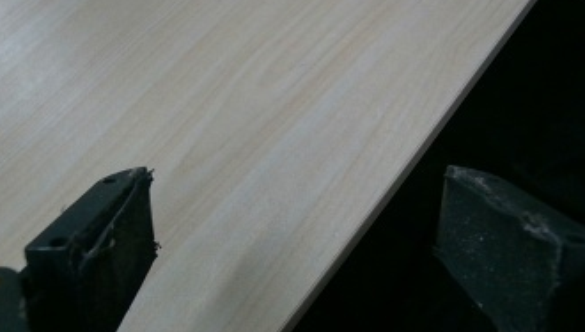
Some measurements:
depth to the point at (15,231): 6 inches
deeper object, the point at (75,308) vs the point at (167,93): The point at (167,93)
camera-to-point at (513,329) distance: 3 inches
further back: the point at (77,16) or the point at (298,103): The point at (77,16)
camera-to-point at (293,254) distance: 5 inches
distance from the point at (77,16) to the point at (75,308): 7 inches
